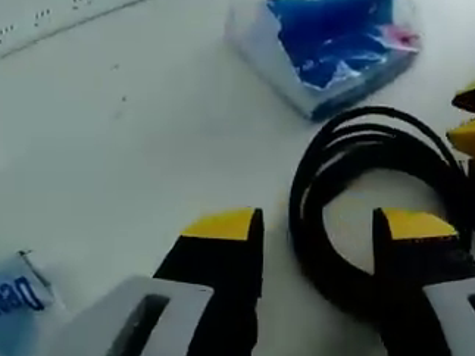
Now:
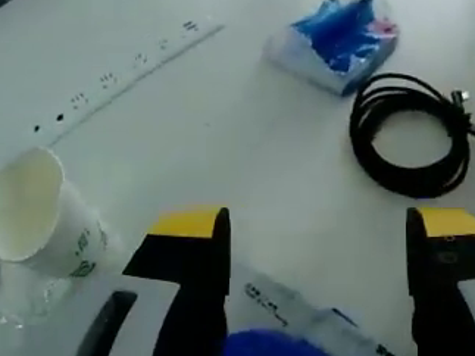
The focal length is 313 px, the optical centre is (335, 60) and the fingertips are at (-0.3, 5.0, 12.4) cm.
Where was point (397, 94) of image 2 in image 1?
[388, 139]
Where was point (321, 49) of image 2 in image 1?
[293, 43]
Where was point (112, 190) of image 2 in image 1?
out of view
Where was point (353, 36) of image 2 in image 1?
[357, 35]
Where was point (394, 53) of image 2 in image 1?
[407, 74]
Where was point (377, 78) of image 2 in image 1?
[365, 111]
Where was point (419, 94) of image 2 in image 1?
[421, 148]
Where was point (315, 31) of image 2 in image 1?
[293, 15]
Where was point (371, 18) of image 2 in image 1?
[388, 18]
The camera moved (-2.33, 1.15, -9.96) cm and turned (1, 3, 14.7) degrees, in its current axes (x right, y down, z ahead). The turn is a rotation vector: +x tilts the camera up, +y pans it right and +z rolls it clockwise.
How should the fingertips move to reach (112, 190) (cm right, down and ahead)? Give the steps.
In image 1: out of view, so can't triangulate
Estimated depth: about 19.3 cm
Right of the camera: about -18.4 cm
Down from the camera: about 10.7 cm
Offset = (right, down, depth) - fingertips = (-18.4, 10.7, 19.3) - (-0.3, 5.0, 12.4) = (-18.1, 5.7, 6.9) cm
Between the fingers? no
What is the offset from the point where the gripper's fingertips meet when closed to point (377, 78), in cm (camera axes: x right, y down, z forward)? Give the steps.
In image 1: (365, 111)
Lens distortion: small
Without the rotation = (365, 111) rotated by (-1, -3, -14.7) degrees = (361, 109)
Shift in y = 109 - 78 = 31 px
Pixels from centre = 109 - 60 = 49 px
Depth = (focal length * move down - pixels from centre * move ahead) / shift = (313 * 1.15 - 49 * (-9.96)) / 31 = (359.95 - (-488.04)) / 31 = 847.99 / 31 = 27.4 cm
Right of the camera = (x - centre x) * depth / focal length = (377 - 335) * 27.4 / 313 = 3.7 cm
Down from the camera = (y - centre y) * depth / focal length = (78 - 60) * 27.4 / 313 = 1.6 cm
Offset = (right, down, depth) - fingertips = (3.7, 1.6, 27.4) - (-0.3, 5.0, 12.4) = (4.0, -3.4, 15.0) cm
Between the fingers? no
